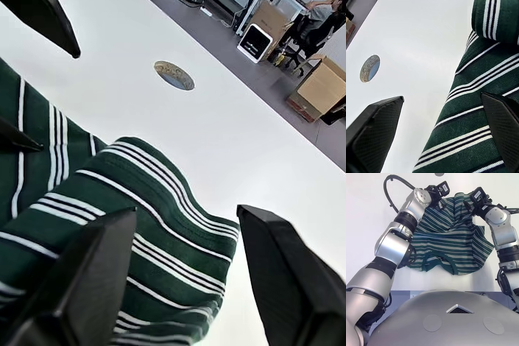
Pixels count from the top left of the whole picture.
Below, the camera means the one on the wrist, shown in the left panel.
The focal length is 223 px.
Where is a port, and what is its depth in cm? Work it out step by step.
Position in the image: (173, 74)
Endpoints: (155, 64), (194, 87)
Apparent span = √((194 - 155)² + (87 - 64)²) = 45 px
True span ≈ 5.5 cm
Distance = focal length × true span / apparent span = 223 × 5.5 / 45 = 27.3 cm
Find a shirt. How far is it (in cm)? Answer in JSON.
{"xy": [146, 199], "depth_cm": 12.0}
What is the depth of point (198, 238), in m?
0.14
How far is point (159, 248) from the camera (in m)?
0.12
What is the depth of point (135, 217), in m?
0.09
